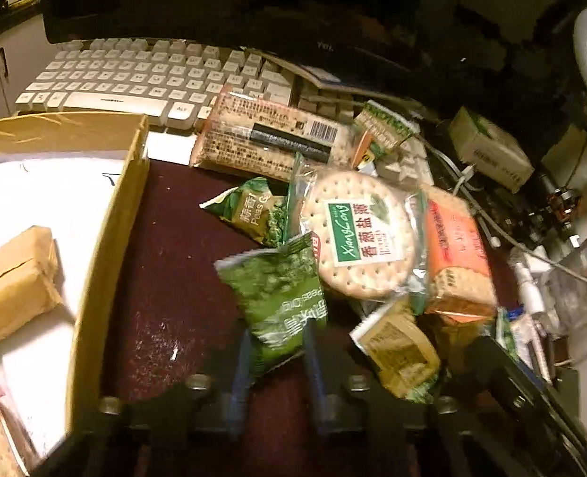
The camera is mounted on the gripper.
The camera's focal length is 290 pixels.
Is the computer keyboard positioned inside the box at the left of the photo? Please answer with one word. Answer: No
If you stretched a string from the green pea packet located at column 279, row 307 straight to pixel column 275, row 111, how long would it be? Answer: 14.2 cm
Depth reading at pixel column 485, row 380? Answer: Pixel column 485, row 380 sits about 10.4 cm away.
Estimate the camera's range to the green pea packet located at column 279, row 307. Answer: It's about 11.5 cm away.
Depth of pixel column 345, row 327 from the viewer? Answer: 15.9 cm from the camera.
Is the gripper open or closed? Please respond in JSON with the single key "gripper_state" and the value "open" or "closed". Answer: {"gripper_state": "open"}
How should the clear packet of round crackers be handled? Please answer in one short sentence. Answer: Grip it gently, as the crackers may break under pressure.
